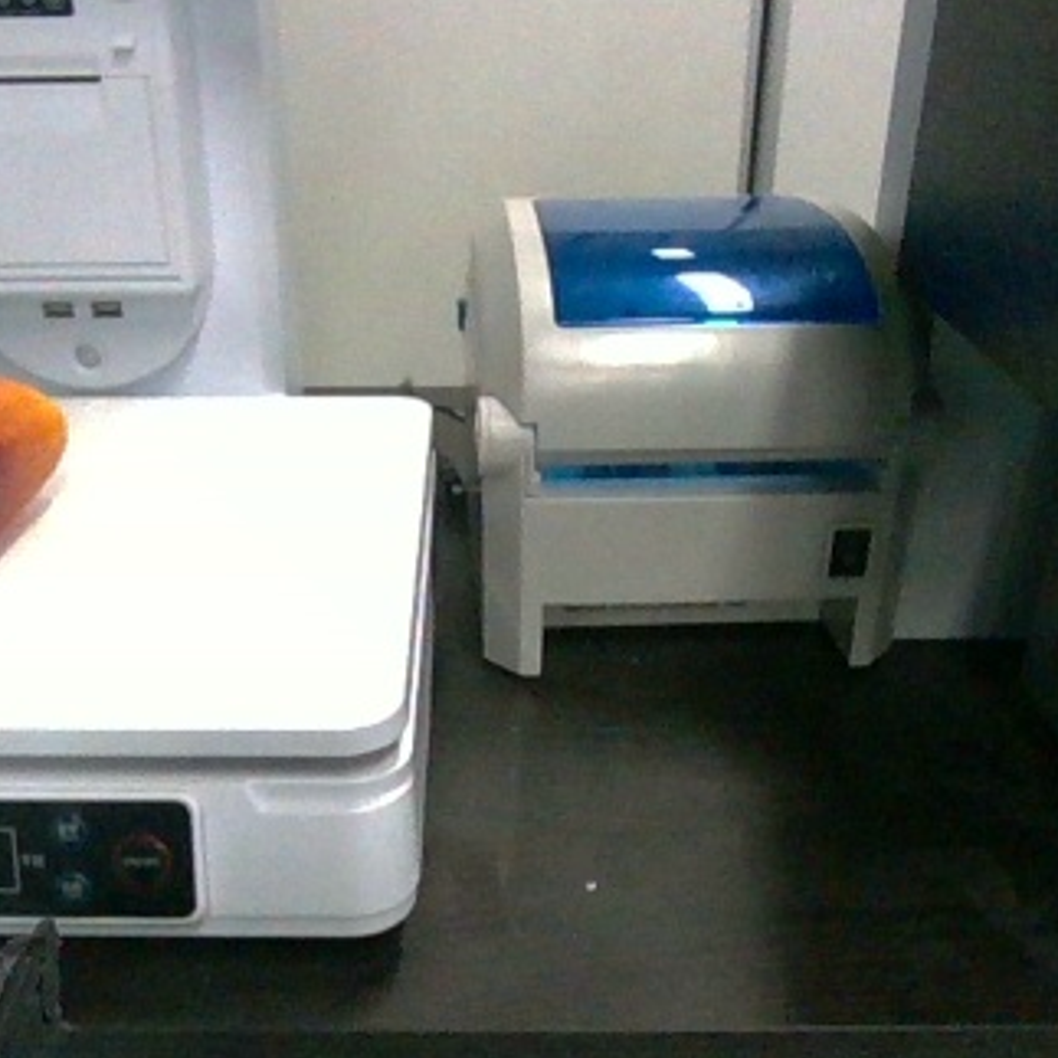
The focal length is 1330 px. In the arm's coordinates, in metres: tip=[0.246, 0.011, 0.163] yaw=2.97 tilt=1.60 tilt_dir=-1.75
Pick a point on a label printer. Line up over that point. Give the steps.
Label printer: at (696, 427)
Spot straight below the gripper: below the picture
Gap right in the picture ≈ 0.078 m
Gap up in the picture ≈ 0.413 m
Picture right, in the arm's axes = (cos(yaw), sin(yaw)) = (cos(2.97), sin(2.97)) = (-0.985, 0.171)
Picture up, in the arm's axes = (-sin(yaw), cos(yaw)) = (-0.171, -0.985)
Move = gap right × picture right + gap up × picture up = 0.078 × (-0.985, 0.171) + 0.413 × (-0.171, -0.985) = (-0.147, -0.393) m
Target = tip + move = (0.246, 0.011) + (-0.147, -0.393) = (0.099, -0.382) m
Length of the move = √((-0.147)² + (-0.393)²) = 0.420 m
Already lined up (within 0.02 m)? 0.420 ≥ 0.02, so no
